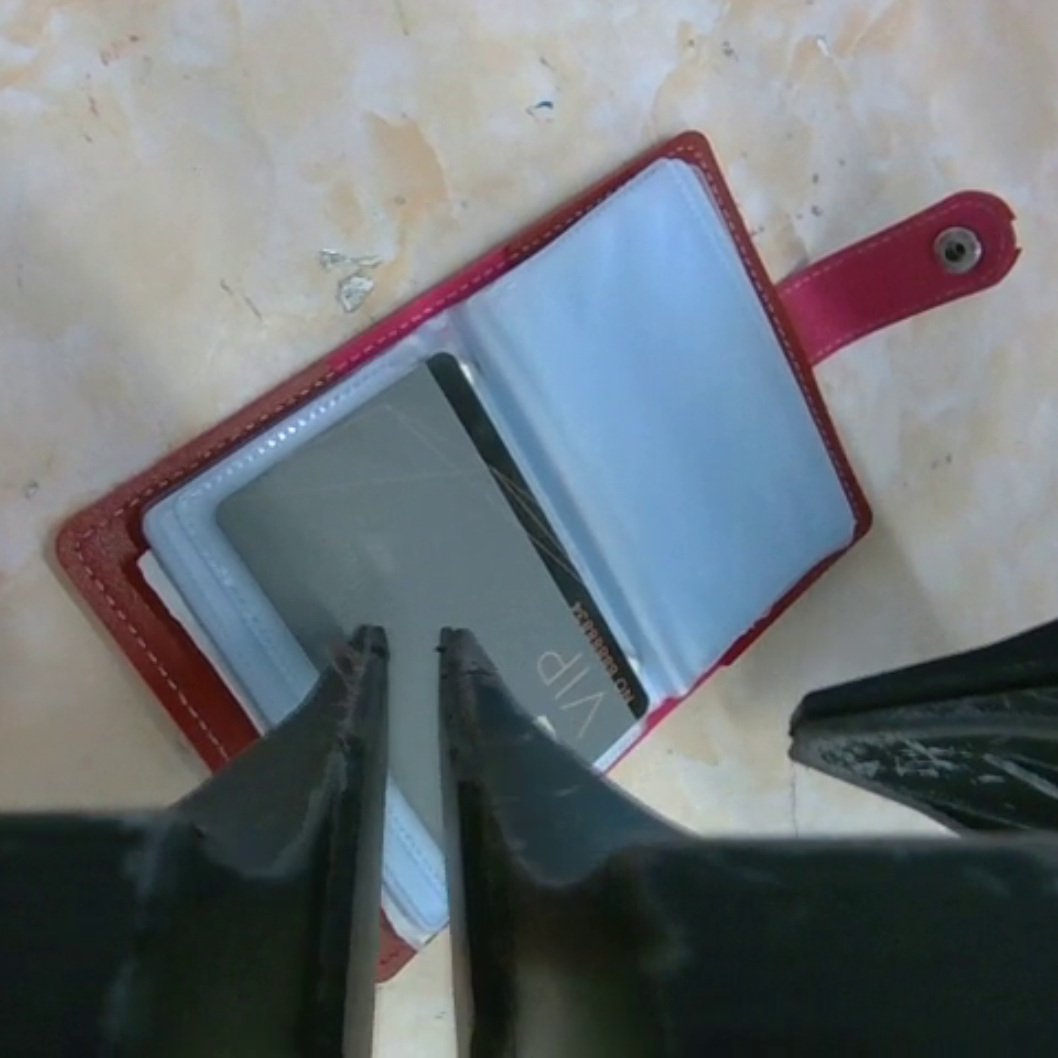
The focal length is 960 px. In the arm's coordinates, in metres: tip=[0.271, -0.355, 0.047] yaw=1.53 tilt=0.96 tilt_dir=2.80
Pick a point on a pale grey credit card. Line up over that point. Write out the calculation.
Pale grey credit card: pixel (386, 530)
Spot straight below the gripper: (344, 637)
Gap right in the image ≈ 0.004 m
Gap up in the image ≈ 0.020 m
Image right, in the arm's axes = (cos(yaw), sin(yaw)) = (cos(1.53), sin(1.53)) = (0.041, 0.999)
Image up, in the arm's axes = (-sin(yaw), cos(yaw)) = (-0.999, 0.041)
Move = gap right × image right + gap up × image up = 0.004 × (0.041, 0.999) + 0.020 × (-0.999, 0.041) = (-0.020, 0.005) m
New position = tip + move = (0.271, -0.355) + (-0.020, 0.005) = (0.251, -0.350) m
Length of the move = √((-0.020)² + 0.005²) = 0.021 m
Lined up before the move (within 0.02 m)? 0.021 ≥ 0.02, so no
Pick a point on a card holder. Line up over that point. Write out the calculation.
Card holder: pixel (607, 329)
Spot straight below the gripper: (344, 637)
Gap right in the image ≈ 0.052 m
Gap up in the image ≈ 0.061 m
Image right, in the arm's axes = (cos(yaw), sin(yaw)) = (cos(1.53), sin(1.53)) = (0.041, 0.999)
Image up, in the arm's axes = (-sin(yaw), cos(yaw)) = (-0.999, 0.041)
Move = gap right × image right + gap up × image up = 0.052 × (0.041, 0.999) + 0.061 × (-0.999, 0.041) = (-0.059, 0.054) m
New position = tip + move = (0.271, -0.355) + (-0.059, 0.054) = (0.212, -0.301) m
Length of the move = √((-0.059)² + 0.054²) = 0.080 m
Lined up before the move (within 0.02 m)? 0.080 ≥ 0.02, so no
